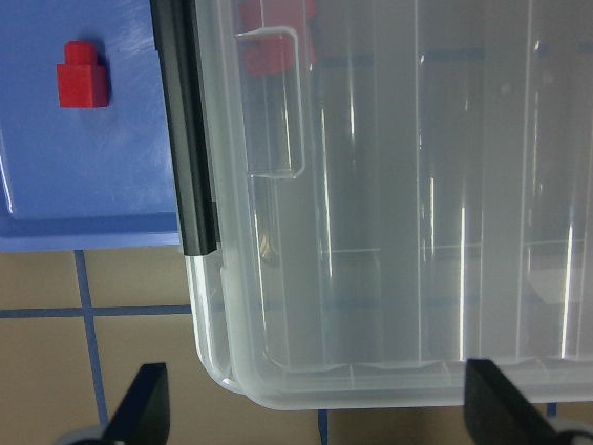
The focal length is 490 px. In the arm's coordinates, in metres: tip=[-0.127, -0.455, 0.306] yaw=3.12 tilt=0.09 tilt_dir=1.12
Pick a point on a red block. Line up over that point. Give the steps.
Red block: pixel (82, 79)
Where the gripper would land: (302, 194)
Offset right in the picture: about -0.188 m
Offset up in the picture: about 0.111 m
Picture right, in the arm's axes = (cos(yaw), sin(yaw)) = (cos(3.12), sin(3.12)) = (-1.000, 0.022)
Picture up, in the arm's axes = (-sin(yaw), cos(yaw)) = (-0.022, -1.000)
Move = offset right * picture right + offset up * picture up = -0.188 * (-1.000, 0.022) + 0.111 * (-0.022, -1.000) = (0.186, -0.115) m
New position = tip + move = (-0.127, -0.455) + (0.186, -0.115) = (0.059, -0.570) m
Distance to move = sqrt(0.186^2 + (-0.115)^2) = 0.219 m
Lined up already (within 0.02 m)? 0.219 >= 0.02, so no
